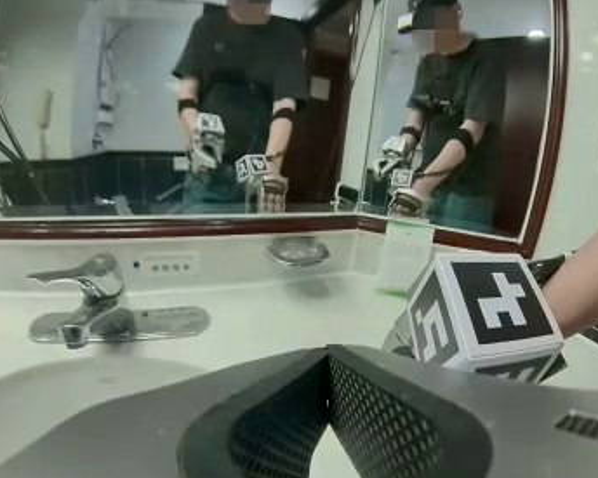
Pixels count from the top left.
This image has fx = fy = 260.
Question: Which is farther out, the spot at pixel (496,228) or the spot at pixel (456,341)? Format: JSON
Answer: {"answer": "spot at pixel (496,228)"}

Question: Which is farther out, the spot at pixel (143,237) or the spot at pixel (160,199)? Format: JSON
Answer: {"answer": "spot at pixel (160,199)"}

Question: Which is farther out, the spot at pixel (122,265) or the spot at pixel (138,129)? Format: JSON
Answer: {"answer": "spot at pixel (138,129)"}

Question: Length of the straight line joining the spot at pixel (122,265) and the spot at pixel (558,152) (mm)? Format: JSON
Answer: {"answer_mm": 825}

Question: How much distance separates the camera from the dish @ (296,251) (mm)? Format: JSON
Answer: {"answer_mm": 462}

